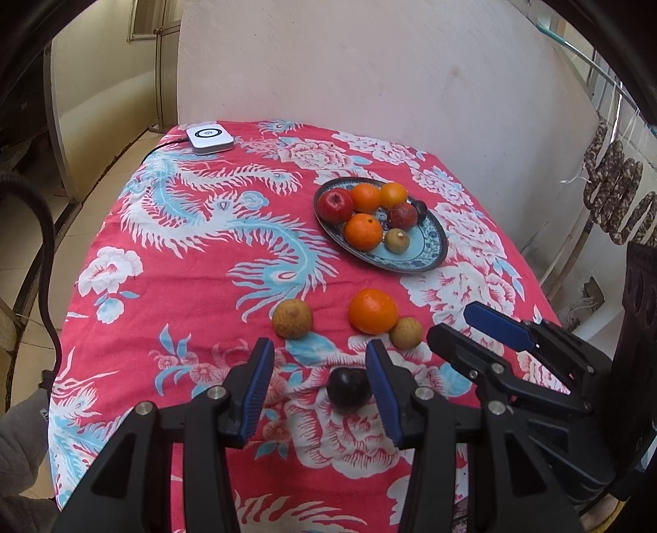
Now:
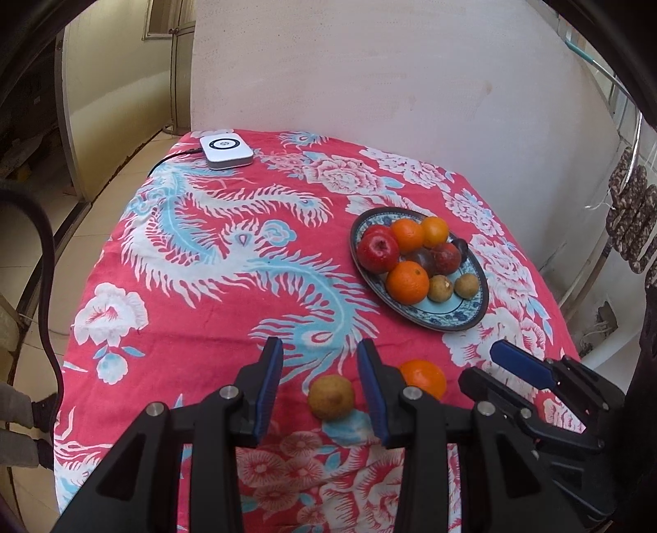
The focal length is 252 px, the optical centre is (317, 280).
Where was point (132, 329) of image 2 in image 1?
[129, 276]
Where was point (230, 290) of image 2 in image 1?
[211, 243]
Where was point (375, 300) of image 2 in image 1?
[336, 248]
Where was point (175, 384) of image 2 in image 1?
[164, 316]
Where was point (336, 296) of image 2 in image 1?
[301, 245]
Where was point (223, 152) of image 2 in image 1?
[207, 140]
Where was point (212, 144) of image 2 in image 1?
[198, 134]
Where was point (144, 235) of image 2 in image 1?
[140, 207]
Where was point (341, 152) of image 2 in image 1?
[314, 136]
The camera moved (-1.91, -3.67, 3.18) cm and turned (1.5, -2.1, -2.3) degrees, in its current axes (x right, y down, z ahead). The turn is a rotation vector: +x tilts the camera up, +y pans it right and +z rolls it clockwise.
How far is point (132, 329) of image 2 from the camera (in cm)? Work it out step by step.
Match in image 1: (129, 276)
Lens distortion: too large to triangulate
Estimated depth: about 13.4 cm
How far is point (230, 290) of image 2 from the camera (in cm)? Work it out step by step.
Match in image 1: (211, 243)
Lens distortion: too large to triangulate
Estimated depth: about 17.0 cm
